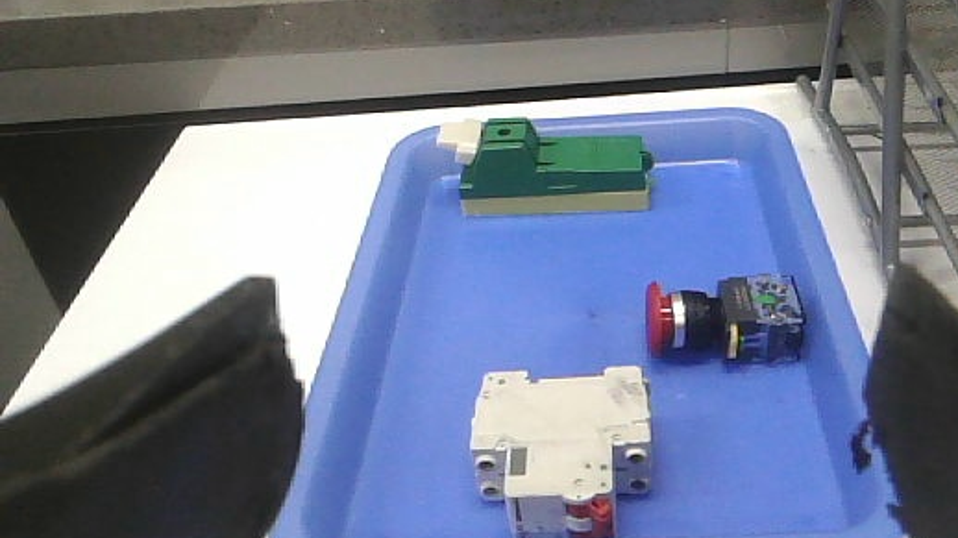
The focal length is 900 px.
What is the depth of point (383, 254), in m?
0.512
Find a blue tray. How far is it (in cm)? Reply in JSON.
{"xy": [454, 296], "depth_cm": 51.4}
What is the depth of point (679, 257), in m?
0.528
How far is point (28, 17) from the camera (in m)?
0.647
